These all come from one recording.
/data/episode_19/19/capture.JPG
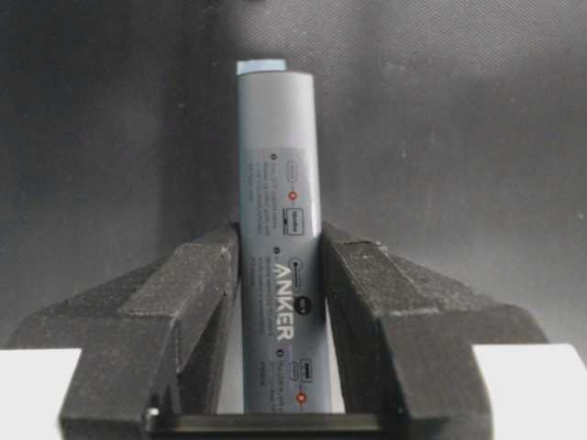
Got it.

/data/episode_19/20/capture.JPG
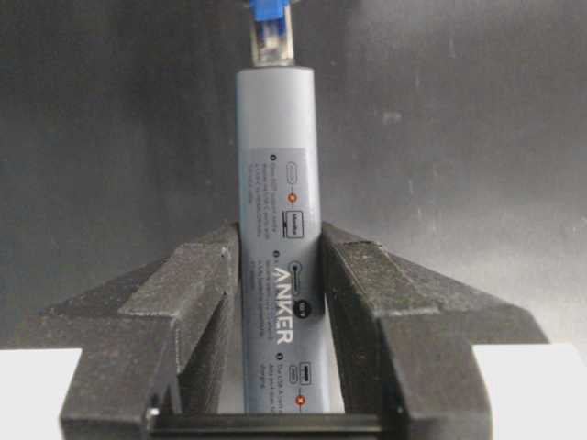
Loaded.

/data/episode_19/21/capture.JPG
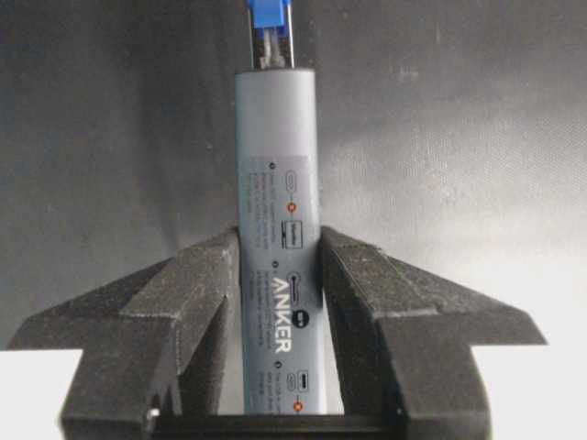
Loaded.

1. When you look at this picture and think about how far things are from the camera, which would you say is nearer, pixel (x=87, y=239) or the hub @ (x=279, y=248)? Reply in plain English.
Of pixel (x=87, y=239) and the hub @ (x=279, y=248), the shallower in depth is the hub @ (x=279, y=248).
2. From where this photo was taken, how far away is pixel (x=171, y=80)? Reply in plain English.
The camera's distance to pixel (x=171, y=80) comes out to 21.2 centimeters.
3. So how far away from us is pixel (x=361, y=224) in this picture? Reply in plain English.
The camera's distance to pixel (x=361, y=224) comes out to 22.5 centimeters.
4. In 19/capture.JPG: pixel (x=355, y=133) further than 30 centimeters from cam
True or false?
False
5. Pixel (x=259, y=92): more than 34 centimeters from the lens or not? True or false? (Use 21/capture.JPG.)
False
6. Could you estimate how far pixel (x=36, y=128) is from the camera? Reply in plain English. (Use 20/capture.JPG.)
Along the camera's viewing axis, pixel (x=36, y=128) is 23.4 centimeters out.
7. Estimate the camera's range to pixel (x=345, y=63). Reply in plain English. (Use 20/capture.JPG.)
The estimated depth of pixel (x=345, y=63) from the camera is 23.0 centimeters.
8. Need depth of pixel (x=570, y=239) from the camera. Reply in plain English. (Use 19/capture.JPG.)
The range from the camera to pixel (x=570, y=239) is 22.2 centimeters.
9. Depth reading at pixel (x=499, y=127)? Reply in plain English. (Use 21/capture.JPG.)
The distance from the camera to pixel (x=499, y=127) is 21.3 centimeters.
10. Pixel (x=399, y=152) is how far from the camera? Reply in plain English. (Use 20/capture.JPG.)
In camera coordinates, pixel (x=399, y=152) has a depth of 23.4 centimeters.
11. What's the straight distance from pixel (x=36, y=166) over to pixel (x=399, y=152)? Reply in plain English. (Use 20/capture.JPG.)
The vector from pixel (x=36, y=166) to pixel (x=399, y=152) has a length of 14.7 centimeters.
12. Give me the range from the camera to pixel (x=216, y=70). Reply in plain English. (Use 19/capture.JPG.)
The estimated depth of pixel (x=216, y=70) from the camera is 21.2 centimeters.
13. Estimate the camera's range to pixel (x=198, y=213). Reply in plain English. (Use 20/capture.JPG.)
Along the camera's viewing axis, pixel (x=198, y=213) is 23.7 centimeters out.
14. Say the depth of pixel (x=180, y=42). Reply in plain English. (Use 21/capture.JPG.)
From the lens, pixel (x=180, y=42) is about 21.0 centimeters away.
